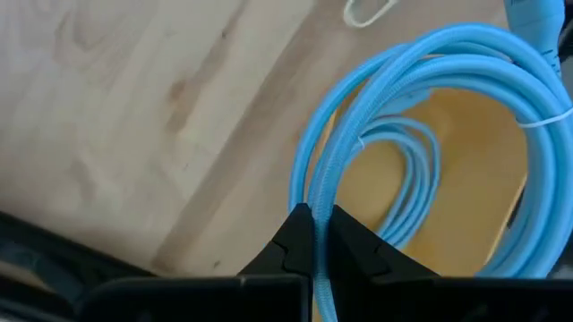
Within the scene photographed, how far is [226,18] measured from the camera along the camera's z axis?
22.3 cm

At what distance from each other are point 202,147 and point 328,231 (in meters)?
0.18

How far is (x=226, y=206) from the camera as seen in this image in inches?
10.46

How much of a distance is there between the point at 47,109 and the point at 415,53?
10.25 inches

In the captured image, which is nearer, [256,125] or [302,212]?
[302,212]

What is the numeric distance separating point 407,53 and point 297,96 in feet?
0.52

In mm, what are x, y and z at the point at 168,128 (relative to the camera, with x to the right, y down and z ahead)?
(-99, -30, 239)

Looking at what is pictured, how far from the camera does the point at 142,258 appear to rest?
0.877 feet

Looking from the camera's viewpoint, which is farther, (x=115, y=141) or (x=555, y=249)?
(x=115, y=141)

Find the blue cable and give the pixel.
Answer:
(428, 71)

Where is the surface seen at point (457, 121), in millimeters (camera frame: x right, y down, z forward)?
(144, -37, 245)

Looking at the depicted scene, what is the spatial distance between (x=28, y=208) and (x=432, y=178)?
13.83 inches

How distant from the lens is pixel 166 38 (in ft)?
0.72

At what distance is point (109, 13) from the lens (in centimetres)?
21.0

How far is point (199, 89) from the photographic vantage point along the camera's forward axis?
0.768 feet

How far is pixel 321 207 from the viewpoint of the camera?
0.309 feet

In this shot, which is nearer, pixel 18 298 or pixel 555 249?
pixel 555 249

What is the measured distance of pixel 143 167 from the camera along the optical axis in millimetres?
244
